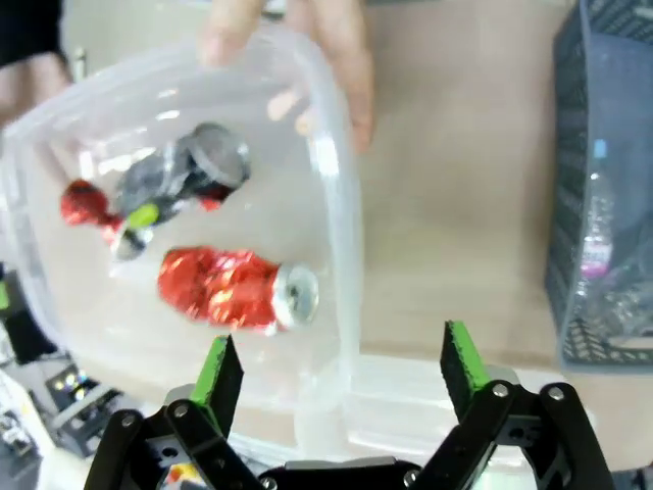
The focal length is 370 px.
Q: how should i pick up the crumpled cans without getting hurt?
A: gently, avoiding any sharp edges
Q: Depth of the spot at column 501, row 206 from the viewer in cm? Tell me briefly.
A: Estimated at 33.6 centimeters.
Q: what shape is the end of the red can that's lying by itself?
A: round
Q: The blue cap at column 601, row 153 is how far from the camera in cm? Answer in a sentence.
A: That's 28.0 centimeters.
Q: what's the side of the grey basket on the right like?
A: it has a lattice of small holes in it.
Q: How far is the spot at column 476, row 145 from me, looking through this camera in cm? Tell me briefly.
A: Somewhere near 32.6 centimeters.
